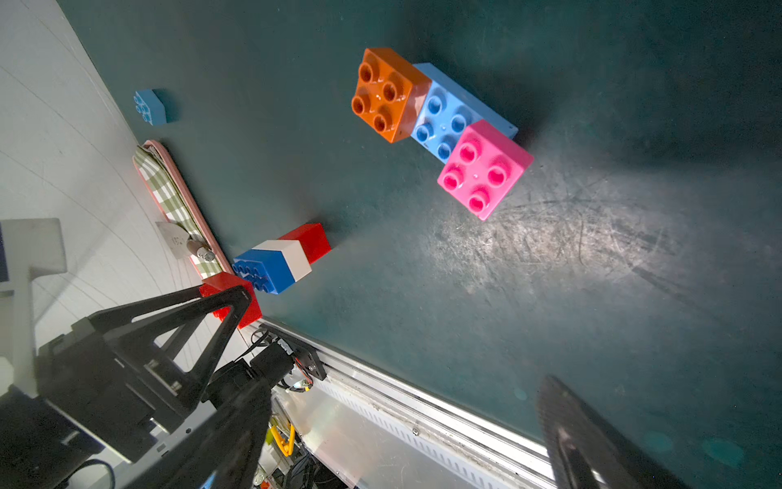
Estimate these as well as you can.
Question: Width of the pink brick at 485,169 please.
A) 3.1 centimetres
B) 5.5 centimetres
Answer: A) 3.1 centimetres

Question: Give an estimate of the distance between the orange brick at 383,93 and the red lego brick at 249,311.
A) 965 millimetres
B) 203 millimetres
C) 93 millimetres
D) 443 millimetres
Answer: B) 203 millimetres

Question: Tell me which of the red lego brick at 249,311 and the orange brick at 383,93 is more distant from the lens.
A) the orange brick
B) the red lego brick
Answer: B) the red lego brick

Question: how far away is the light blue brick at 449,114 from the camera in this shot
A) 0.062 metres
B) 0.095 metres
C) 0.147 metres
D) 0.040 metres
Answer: C) 0.147 metres

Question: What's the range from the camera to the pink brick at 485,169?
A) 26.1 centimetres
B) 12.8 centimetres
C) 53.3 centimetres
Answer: B) 12.8 centimetres

